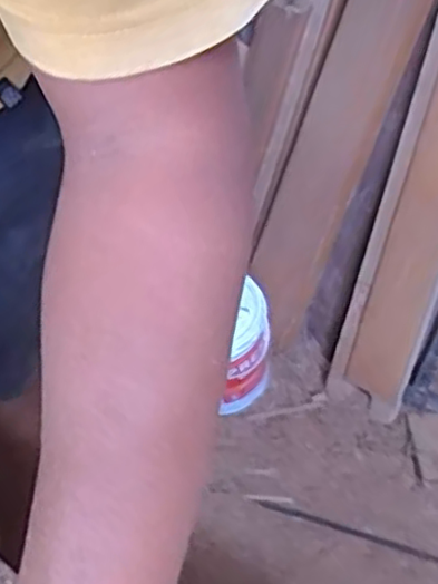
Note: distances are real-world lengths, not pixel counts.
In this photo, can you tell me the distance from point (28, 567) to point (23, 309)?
45.3 cm

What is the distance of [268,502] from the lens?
1157mm

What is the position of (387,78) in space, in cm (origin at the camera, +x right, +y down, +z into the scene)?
(27.5, -34.8, 119.0)

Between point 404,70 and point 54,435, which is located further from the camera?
point 404,70

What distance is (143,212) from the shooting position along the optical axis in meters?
0.283

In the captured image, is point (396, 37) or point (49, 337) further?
point (396, 37)

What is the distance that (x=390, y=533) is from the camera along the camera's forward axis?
109.3 cm

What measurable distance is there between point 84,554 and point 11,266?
42.2 cm

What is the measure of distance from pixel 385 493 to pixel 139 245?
96.5cm

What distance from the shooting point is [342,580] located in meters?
1.065

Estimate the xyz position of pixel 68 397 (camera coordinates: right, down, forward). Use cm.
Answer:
(-5.4, 3.9, 27.8)

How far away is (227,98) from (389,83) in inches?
37.81

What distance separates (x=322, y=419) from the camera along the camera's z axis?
1237mm

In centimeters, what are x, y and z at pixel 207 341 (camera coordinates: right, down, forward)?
(-0.4, 1.9, 28.4)

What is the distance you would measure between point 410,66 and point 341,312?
1.434 feet

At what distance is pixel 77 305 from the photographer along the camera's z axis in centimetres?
28.9

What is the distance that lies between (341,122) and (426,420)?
1.747ft

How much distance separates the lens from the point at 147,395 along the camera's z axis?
0.894 feet

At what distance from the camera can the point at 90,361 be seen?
0.906 feet

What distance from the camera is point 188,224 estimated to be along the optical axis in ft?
0.934

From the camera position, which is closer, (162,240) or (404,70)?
(162,240)
